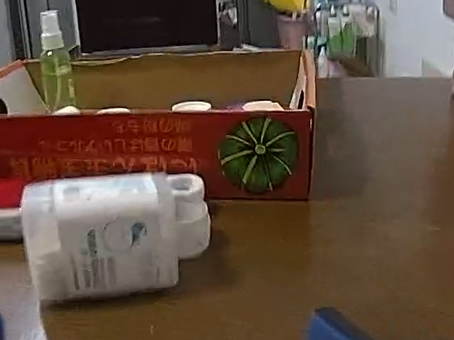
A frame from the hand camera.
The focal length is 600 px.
Query: Which side of the white bottle at pixel x=98, y=238 would you tap to send it away from the middle of the picture, right or left?
Result: right
Query: Because of the white bottle at pixel x=98, y=238, which side of the frame is the safe lane, left or right?
Result: right
